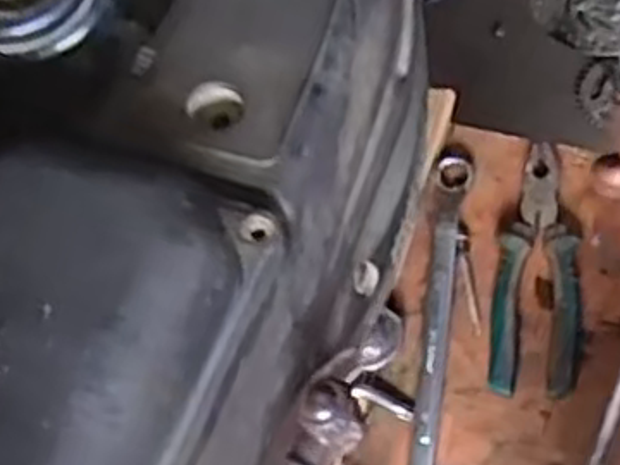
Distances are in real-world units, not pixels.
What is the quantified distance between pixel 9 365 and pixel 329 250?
0.12 m

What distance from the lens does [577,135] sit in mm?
1556

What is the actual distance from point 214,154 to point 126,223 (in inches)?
2.31

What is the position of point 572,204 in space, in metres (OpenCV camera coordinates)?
(0.181, -0.020, 0.707)

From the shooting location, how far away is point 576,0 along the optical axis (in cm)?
135.8

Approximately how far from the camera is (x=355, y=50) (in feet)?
1.22

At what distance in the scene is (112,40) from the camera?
1.312 feet

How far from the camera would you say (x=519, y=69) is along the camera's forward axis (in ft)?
5.07

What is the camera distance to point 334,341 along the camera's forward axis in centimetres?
38.8

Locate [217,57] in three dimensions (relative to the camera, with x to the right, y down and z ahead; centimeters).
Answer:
(-2.9, -5.9, 37.1)

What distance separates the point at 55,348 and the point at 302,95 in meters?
0.12

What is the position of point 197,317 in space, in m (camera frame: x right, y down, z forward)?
(-0.029, 0.024, 0.298)

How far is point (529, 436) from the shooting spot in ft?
2.11

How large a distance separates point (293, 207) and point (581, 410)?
35.4cm

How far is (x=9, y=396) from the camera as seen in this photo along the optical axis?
0.28m

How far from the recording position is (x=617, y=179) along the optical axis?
16.37 inches

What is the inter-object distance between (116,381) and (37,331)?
24 mm
